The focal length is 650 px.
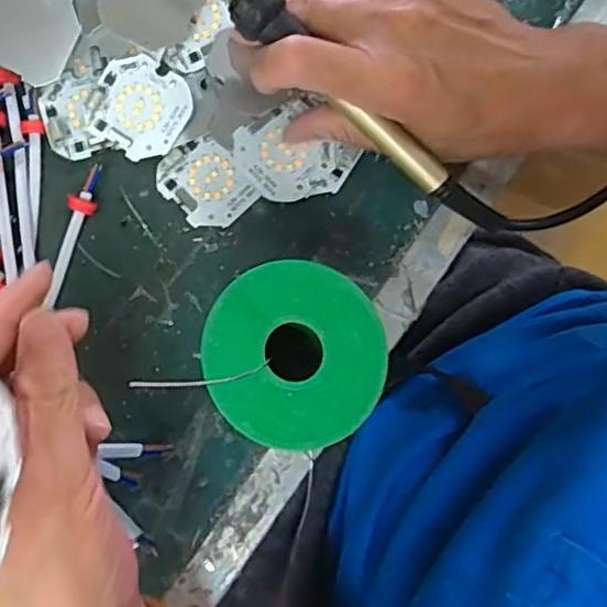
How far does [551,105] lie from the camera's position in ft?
0.875

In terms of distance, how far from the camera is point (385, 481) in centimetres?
40.9

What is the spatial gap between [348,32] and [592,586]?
0.695 feet

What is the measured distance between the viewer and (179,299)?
31.6cm

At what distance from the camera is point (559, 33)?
0.272 metres

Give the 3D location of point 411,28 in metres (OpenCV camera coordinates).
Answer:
(0.041, -0.106, 0.242)

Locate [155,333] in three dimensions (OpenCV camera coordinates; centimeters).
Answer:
(-7.3, 1.3, 31.4)

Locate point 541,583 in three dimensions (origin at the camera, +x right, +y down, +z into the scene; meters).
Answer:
(0.080, 0.094, 0.260)

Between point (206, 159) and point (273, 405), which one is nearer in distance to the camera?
point (273, 405)

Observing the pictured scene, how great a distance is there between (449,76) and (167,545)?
238 mm

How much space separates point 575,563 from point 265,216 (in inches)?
7.17

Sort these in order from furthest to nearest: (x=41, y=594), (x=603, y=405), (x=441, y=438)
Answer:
(x=441, y=438)
(x=603, y=405)
(x=41, y=594)

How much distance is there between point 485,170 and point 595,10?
10.8cm

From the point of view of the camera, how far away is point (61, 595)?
0.209m

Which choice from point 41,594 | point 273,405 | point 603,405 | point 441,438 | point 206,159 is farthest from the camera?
point 441,438

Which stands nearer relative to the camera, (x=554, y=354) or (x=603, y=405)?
(x=603, y=405)

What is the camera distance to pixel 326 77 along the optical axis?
244 mm

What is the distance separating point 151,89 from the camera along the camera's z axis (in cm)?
29.8

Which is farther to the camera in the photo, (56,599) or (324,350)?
(324,350)

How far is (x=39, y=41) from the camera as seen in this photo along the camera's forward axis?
0.289 meters

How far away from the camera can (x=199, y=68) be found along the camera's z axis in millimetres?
304

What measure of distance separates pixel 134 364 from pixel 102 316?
0.091ft

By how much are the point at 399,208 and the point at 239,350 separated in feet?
0.415
